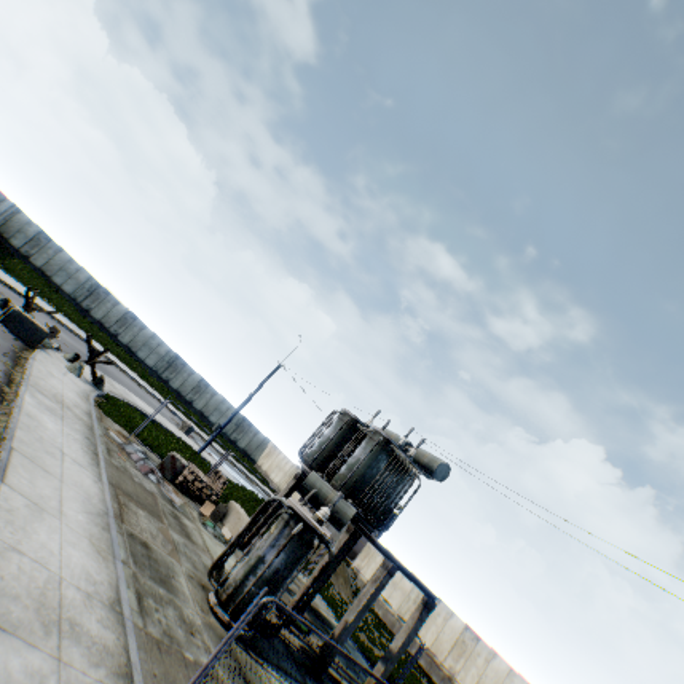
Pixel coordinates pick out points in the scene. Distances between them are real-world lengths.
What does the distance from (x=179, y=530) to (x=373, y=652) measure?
13.7 m

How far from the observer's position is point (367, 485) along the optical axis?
63.2 feet

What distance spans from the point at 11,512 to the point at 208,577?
568 cm

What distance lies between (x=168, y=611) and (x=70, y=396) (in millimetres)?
11116

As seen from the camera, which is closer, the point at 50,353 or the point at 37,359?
the point at 37,359

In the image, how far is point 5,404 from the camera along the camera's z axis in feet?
44.8

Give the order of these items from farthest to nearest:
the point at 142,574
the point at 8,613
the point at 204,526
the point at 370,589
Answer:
the point at 204,526
the point at 370,589
the point at 142,574
the point at 8,613

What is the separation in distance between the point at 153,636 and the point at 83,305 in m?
47.8

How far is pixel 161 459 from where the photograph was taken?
21676mm

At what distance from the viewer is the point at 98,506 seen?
12.3 metres

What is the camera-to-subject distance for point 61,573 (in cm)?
869

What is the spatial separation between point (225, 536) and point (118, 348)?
109 ft

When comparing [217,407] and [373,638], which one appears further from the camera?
[217,407]

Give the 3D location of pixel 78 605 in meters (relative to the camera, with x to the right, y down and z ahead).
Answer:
(-4.06, 4.01, 8.35)

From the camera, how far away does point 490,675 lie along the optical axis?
102 ft

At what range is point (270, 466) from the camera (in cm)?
5948

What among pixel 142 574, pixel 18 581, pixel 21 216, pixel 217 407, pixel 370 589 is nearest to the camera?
pixel 18 581

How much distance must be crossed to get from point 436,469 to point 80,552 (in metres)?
13.6

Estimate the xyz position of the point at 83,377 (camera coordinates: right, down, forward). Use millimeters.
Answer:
(-12106, 1535, 24194)

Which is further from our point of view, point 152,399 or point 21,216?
point 21,216

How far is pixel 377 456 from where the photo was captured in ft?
63.3

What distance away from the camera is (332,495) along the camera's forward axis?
16.0 meters

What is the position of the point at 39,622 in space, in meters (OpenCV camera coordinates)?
(-4.04, 3.69, 7.24)
